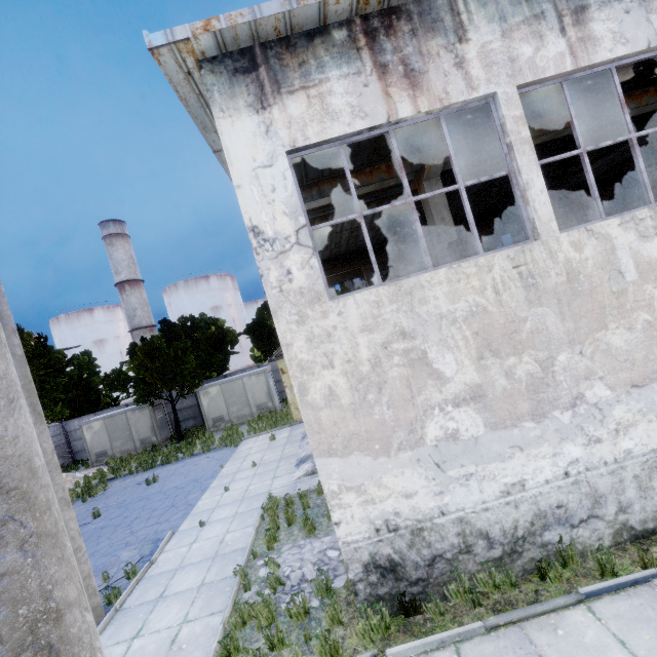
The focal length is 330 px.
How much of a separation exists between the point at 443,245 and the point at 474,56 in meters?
3.84

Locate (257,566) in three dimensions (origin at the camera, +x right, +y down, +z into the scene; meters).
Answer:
(-1.70, 5.67, 7.84)

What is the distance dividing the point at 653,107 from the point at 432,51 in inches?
307

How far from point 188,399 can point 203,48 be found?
27268 millimetres

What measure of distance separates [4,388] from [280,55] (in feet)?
21.3

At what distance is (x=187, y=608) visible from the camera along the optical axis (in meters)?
7.12

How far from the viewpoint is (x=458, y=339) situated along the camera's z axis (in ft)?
18.2

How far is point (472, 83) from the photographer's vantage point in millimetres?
5598

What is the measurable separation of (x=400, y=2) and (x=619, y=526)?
9618mm

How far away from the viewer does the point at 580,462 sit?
18.3ft

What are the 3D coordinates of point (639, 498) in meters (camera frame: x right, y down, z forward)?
(5.28, 2.89, 5.58)

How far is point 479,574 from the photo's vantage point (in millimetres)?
5488

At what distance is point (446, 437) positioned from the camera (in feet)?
18.2

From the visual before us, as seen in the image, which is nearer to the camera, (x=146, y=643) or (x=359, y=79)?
(x=359, y=79)

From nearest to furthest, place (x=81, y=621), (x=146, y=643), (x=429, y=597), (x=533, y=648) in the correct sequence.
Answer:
(x=81, y=621), (x=533, y=648), (x=429, y=597), (x=146, y=643)

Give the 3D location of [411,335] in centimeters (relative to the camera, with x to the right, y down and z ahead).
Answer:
(139, 11, 554)

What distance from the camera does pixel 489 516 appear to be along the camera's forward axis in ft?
18.2

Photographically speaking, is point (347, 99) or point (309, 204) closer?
point (347, 99)

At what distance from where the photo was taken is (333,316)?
5.53 m

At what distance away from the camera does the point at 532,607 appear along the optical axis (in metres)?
4.86

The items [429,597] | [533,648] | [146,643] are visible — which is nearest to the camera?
[533,648]

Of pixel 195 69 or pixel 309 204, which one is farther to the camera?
pixel 309 204

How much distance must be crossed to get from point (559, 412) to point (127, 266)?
8475 cm
